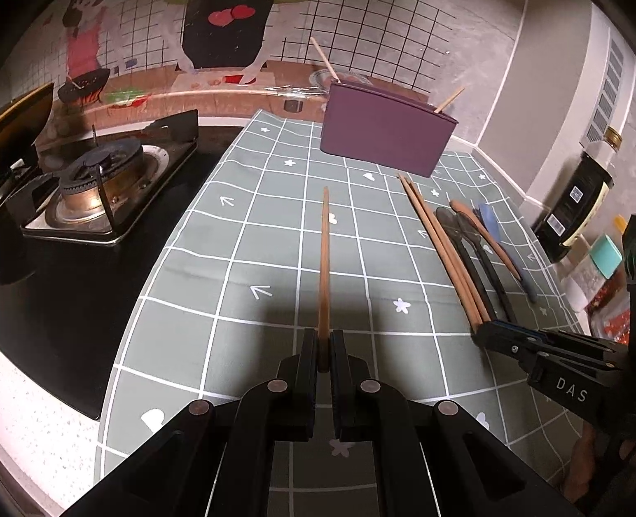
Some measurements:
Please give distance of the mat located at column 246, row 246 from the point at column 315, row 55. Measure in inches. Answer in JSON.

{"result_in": 15.0}

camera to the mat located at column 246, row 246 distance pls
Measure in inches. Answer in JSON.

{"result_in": 7.5}

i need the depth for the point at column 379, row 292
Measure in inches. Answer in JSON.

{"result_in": 7.2}

